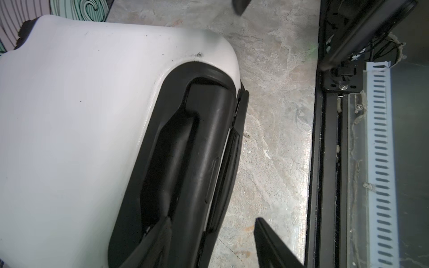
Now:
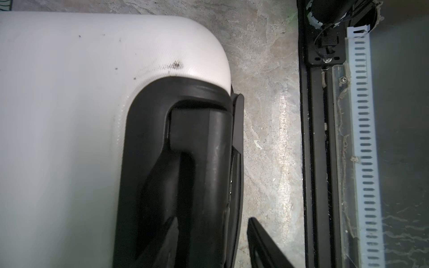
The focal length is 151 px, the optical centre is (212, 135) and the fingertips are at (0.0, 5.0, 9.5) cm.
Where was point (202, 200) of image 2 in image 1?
[199, 145]
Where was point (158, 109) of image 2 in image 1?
[182, 80]
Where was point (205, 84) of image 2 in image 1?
[216, 69]
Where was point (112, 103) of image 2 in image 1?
[155, 74]
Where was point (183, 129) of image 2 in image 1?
[196, 97]
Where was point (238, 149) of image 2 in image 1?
[239, 132]
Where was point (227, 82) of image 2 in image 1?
[234, 73]
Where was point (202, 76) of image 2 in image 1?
[215, 64]
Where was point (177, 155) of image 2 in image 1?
[190, 121]
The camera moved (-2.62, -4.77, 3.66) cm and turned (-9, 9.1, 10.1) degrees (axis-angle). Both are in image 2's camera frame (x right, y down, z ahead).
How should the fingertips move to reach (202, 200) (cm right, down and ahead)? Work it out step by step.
Match in image 1: (199, 145)
Lens distortion: small
With the camera's turn undone = (199, 145) rotated by (9, -9.1, -10.1) degrees = (174, 126)
Shift in y = 126 - 200 = -74 px
Pixels from centre = 126 - 135 = -9 px
Depth = (focal length * move down - pixels from centre * move ahead) / shift = (151 * (-4.77) - (-9) * 3.66) / (-74) = (-720.27 - (-32.94)) / (-74) = -687.33 / (-74) = 9.3 cm
Right of the camera: about -0.6 cm
Down from the camera: about 3.8 cm
From the fingertips = (right, down, depth) - fingertips = (-0.6, 3.8, 9.3) - (0.0, 5.0, 9.5) = (-0.6, -1.2, -0.2) cm
Would closing now pinch that exact spot? maybe
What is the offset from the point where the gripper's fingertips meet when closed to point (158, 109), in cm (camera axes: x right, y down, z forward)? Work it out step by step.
Match in image 1: (182, 80)
Lens distortion: small, but non-square pixels can throw off triangulation
Depth by eye: about 10.1 cm
Right of the camera = (x - centre x) * depth / focal length = (158 - 212) * 10.1 / 151 = -3.6 cm
Down from the camera = (y - centre y) * depth / focal length = (109 - 135) * 10.1 / 151 = -1.7 cm
From the fingertips = (right, down, depth) - fingertips = (-3.6, -1.7, 10.1) - (0.0, 5.0, 9.5) = (-3.6, -6.7, 0.6) cm
Would closing now pinch that exact spot? no
